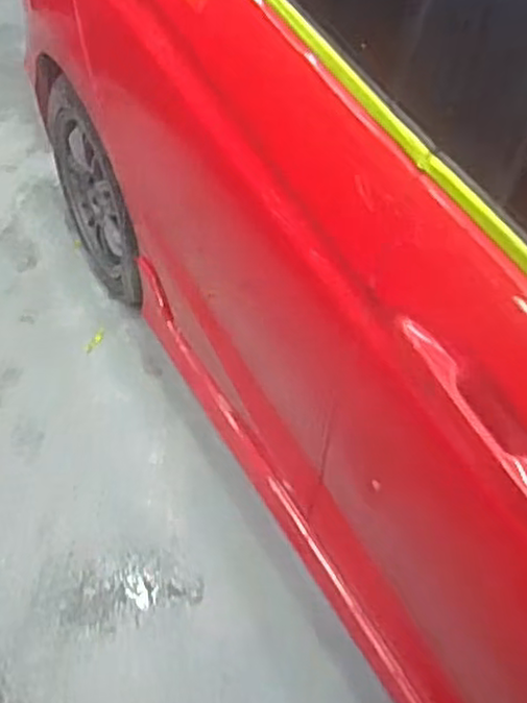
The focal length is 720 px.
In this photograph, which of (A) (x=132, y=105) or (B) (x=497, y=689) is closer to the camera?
(B) (x=497, y=689)

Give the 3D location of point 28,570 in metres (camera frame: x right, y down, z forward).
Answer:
(-0.518, 0.484, 1.525)

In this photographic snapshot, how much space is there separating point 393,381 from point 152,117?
770mm

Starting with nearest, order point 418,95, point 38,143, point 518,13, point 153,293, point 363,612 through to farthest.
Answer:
1. point 518,13
2. point 418,95
3. point 363,612
4. point 153,293
5. point 38,143

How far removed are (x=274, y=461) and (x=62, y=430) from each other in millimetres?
682

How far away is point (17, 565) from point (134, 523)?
278 millimetres

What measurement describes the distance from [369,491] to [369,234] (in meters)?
0.439

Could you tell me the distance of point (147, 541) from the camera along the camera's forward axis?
1601mm

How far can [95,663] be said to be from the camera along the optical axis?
4.691ft

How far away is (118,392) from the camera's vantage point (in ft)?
6.195

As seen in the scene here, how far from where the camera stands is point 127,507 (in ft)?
5.419

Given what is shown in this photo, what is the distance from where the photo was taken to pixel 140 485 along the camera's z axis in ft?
5.568

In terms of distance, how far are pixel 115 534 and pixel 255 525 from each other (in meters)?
0.318

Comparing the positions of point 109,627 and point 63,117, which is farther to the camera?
point 63,117

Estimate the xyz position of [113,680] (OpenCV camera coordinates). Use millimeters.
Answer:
(-304, 668, 1417)

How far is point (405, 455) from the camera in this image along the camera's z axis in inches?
40.27

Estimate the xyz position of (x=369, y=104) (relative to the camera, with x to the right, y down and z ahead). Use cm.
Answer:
(11.7, -28.3, 87.2)

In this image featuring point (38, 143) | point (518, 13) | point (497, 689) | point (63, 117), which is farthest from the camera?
point (38, 143)

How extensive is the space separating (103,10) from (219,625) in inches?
49.33

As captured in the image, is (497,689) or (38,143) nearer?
(497,689)

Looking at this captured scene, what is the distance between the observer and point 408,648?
1.194m

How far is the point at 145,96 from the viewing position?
1371mm

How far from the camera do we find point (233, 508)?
166.5cm
